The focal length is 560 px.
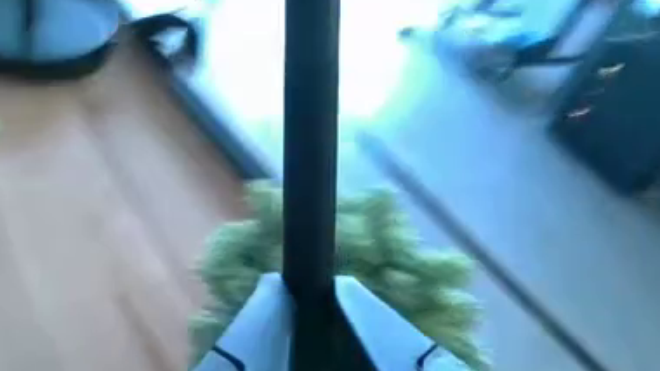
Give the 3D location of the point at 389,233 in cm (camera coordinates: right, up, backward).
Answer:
(2.8, -2.3, -27.6)

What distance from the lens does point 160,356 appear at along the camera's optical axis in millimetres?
328

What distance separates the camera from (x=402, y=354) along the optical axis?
74mm

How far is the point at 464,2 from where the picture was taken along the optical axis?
3.585 metres

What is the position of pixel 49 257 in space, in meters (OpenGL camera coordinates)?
(-0.185, -0.047, -0.349)

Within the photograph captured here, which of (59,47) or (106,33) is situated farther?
(106,33)

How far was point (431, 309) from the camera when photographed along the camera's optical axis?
0.254 meters

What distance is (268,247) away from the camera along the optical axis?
0.850 ft

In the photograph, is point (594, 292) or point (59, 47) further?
point (594, 292)

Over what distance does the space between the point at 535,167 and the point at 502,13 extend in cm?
137.5

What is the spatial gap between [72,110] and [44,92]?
3.3cm

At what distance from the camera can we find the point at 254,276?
250 millimetres

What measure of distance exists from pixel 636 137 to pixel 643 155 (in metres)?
0.080

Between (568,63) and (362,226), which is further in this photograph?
(568,63)

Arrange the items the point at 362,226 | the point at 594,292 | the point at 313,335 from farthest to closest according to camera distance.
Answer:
the point at 594,292 → the point at 362,226 → the point at 313,335

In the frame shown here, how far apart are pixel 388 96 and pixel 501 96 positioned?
720 mm

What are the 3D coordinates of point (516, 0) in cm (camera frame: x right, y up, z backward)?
(112.7, 113.4, -367.7)

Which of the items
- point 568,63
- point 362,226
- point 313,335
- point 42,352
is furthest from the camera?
point 568,63

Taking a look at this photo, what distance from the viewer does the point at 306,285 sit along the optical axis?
99mm

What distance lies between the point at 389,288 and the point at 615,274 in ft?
6.989

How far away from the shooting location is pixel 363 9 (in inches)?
130.40

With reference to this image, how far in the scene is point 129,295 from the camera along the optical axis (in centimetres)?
35.1

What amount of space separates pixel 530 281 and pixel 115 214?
1.751 m
